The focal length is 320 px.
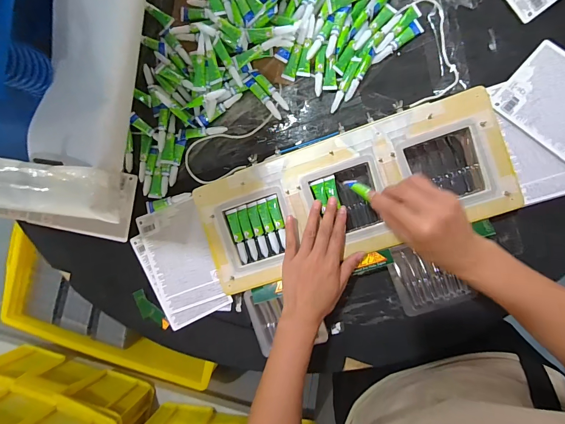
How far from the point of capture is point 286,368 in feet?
1.290

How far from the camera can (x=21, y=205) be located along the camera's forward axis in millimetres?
383

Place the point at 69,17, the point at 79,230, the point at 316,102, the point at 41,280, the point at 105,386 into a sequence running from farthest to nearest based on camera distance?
the point at 41,280
the point at 105,386
the point at 79,230
the point at 316,102
the point at 69,17

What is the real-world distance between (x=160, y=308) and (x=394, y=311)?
1.229ft

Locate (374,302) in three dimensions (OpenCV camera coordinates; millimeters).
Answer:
(139, 138, 485)

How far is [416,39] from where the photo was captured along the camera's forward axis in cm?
46.2

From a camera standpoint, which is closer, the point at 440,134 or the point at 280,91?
the point at 440,134

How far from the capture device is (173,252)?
0.522m

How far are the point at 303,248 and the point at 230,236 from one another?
11.8 centimetres

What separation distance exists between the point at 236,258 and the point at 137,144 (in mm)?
256

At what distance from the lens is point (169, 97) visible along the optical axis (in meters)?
0.504

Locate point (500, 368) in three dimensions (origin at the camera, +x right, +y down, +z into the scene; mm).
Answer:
(289, 208, 423)

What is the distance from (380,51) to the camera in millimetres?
458

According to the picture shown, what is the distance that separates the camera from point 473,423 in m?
0.263

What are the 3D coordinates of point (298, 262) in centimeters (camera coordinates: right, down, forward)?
(2.1, 6.8, 42.5)

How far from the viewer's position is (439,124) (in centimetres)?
42.5

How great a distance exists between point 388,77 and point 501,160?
190 mm

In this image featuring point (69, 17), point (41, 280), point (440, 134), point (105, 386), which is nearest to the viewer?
point (69, 17)

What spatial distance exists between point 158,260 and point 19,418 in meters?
0.388

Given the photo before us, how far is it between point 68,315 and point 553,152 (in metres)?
1.046

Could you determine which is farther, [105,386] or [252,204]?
[105,386]

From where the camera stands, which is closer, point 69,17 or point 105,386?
point 69,17

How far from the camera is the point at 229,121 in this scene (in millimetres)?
501
